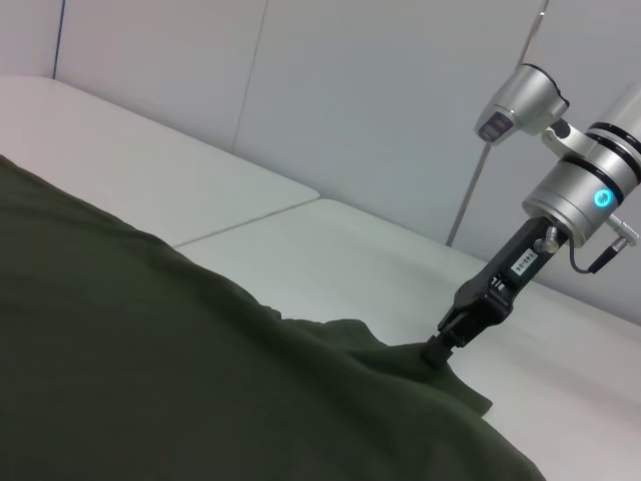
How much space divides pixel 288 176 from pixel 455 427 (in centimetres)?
58.1

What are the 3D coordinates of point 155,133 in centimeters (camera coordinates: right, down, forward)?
(-24.1, -16.9, 93.6)

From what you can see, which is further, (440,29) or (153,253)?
(440,29)

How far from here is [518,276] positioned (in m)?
0.470

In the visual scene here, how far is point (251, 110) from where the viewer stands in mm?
928

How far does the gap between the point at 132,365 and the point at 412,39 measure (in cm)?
58.6

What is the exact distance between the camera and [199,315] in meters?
0.482

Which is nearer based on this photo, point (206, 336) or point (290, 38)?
point (206, 336)

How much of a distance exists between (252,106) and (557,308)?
1.685 feet

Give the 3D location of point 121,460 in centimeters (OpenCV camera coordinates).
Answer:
(-10.2, 11.5, 32.6)

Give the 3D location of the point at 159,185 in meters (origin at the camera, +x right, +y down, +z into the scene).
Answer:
(-0.185, -0.070, 0.736)

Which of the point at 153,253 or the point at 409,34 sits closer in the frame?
the point at 153,253

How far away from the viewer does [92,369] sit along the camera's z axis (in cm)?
38.7

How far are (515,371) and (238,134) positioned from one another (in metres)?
0.567

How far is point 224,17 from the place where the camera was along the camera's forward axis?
908 millimetres

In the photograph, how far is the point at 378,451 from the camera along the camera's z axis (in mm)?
386

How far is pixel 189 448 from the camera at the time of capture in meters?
0.348

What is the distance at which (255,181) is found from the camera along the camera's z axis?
0.866 meters

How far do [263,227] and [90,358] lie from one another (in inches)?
13.41

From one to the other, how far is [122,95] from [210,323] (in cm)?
66.6

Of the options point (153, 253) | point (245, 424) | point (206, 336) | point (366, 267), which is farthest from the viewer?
point (366, 267)

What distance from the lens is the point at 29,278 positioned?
1.531 ft

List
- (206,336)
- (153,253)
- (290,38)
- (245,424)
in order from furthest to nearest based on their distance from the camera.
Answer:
(290,38) → (153,253) → (206,336) → (245,424)
